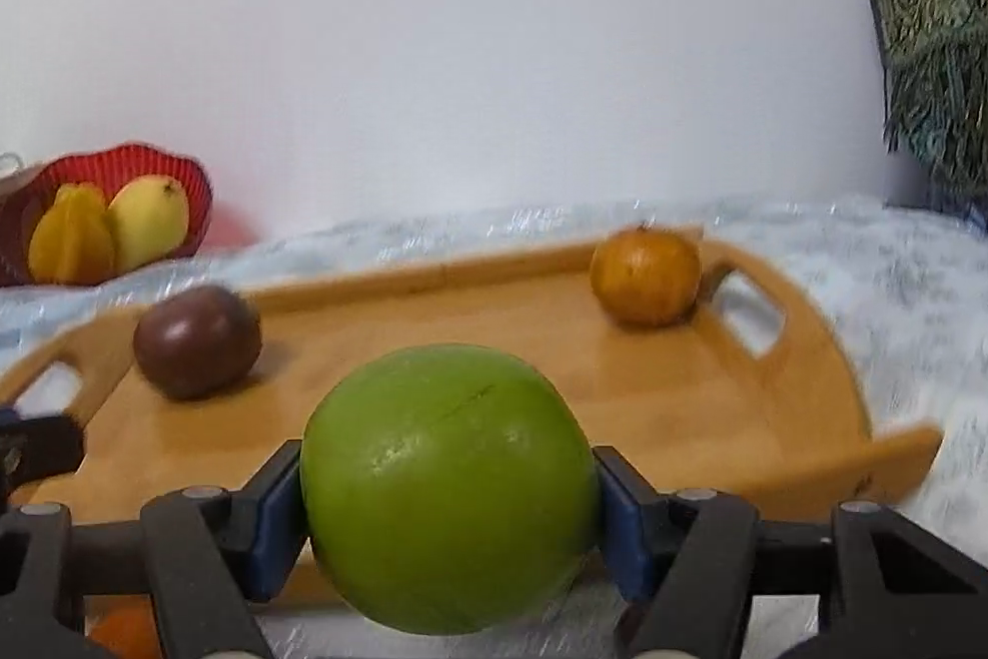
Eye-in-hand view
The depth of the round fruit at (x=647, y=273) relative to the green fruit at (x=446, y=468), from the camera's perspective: farther.
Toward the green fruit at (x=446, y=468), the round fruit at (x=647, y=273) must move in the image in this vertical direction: down.
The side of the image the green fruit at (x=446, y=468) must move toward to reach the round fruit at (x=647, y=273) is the right.
